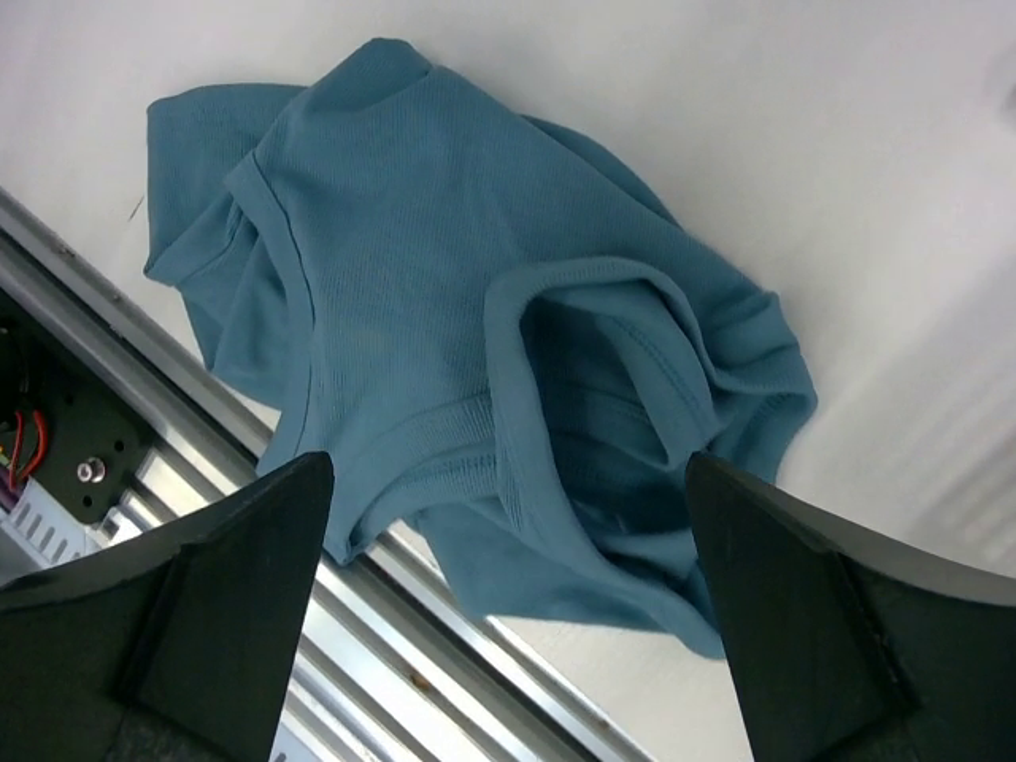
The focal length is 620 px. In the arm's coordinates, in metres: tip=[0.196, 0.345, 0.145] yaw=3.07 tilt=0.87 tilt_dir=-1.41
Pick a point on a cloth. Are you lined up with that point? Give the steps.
Cloth: at (470, 310)
Spot straight below the gripper: (578, 427)
Error right in the image ≈ -0.039 m
Error up in the image ≈ 0.047 m
Image right, in the arm's axes = (cos(yaw), sin(yaw)) = (cos(3.07), sin(3.07)) = (-0.997, 0.072)
Image up, in the arm's axes = (-sin(yaw), cos(yaw)) = (-0.072, -0.997)
Move = error right × image right + error up × image up = -0.039 × (-0.997, 0.072) + 0.047 × (-0.072, -0.997) = (0.035, -0.050) m
Target = tip + move = (0.196, 0.345) + (0.035, -0.050) = (0.231, 0.295) m
Length of the move = √(0.035² + (-0.050)²) = 0.061 m
Lined up (within 0.02 m)? 0.061 ≥ 0.02, so no
